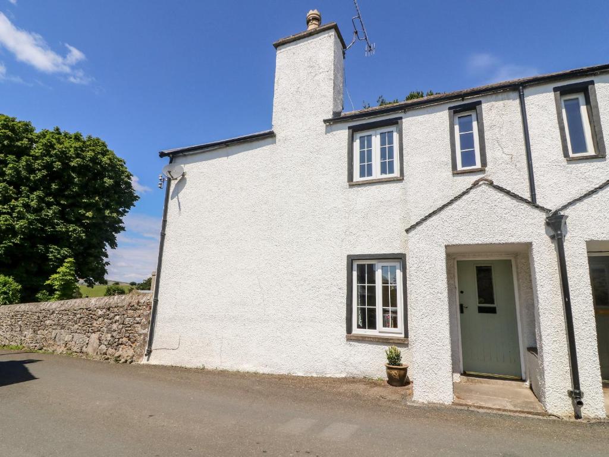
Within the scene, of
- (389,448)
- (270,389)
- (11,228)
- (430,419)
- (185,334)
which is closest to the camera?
(389,448)

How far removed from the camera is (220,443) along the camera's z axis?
4258 mm

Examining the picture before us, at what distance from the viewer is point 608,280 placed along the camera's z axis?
648cm

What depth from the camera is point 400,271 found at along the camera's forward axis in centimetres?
743

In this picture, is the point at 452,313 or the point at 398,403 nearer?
the point at 398,403

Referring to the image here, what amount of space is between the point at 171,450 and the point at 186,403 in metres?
1.99

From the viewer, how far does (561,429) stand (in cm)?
461

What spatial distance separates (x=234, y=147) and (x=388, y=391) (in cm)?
760

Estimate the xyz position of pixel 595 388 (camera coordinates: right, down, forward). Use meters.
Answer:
(4.22, 2.31, 4.92)

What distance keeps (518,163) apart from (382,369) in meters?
5.11

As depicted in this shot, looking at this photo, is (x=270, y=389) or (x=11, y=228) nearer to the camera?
(x=270, y=389)

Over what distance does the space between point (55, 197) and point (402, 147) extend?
59.3 ft

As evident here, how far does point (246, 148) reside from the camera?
997 centimetres

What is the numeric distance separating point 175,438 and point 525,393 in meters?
5.79

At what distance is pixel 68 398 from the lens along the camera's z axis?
6.34 meters

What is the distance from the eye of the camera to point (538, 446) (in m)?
4.12

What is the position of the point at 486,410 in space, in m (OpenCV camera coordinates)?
(2.82, 2.82, 5.26)

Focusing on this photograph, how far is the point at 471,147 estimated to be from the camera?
7.52 meters

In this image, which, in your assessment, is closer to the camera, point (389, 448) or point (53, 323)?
point (389, 448)

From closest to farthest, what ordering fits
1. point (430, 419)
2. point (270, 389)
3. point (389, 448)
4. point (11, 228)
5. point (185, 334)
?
point (389, 448) → point (430, 419) → point (270, 389) → point (185, 334) → point (11, 228)

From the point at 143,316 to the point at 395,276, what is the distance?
7.50 metres

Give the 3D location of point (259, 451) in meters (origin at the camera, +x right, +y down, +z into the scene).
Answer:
(-0.53, 2.63, 3.99)

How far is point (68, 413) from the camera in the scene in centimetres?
549
